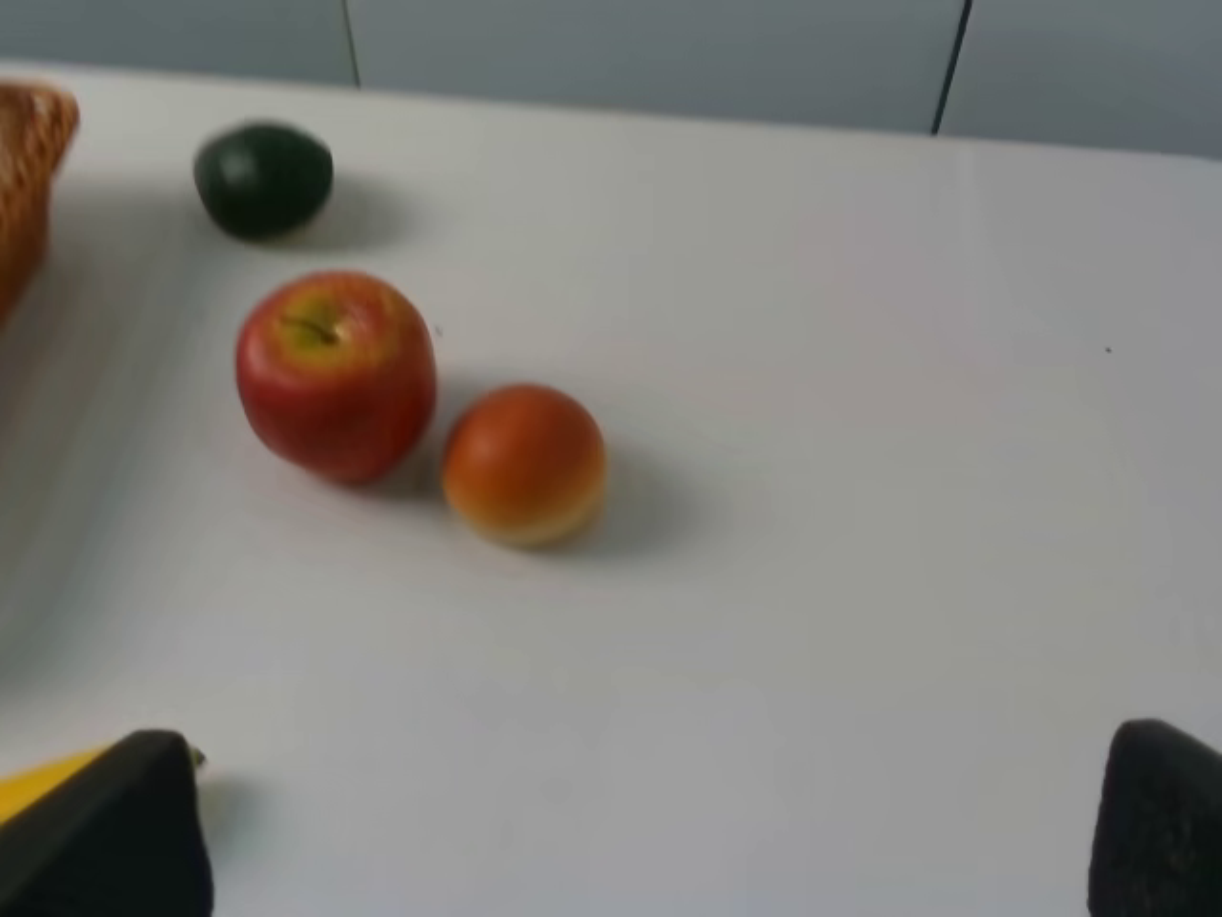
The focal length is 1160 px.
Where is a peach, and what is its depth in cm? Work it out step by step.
Location: (526, 465)
Opposite edges: (443, 466), (606, 466)
Size in pixels = 606 - 443 = 163 px
Real size ≈ 6.3 cm
Distance = focal length * real size / size in pixels = 1160 * 6.3 / 163 = 44.8 cm
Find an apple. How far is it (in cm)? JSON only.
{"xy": [338, 373], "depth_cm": 43.9}
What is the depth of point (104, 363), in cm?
51.5
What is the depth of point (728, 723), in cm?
42.2
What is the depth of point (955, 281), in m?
0.57
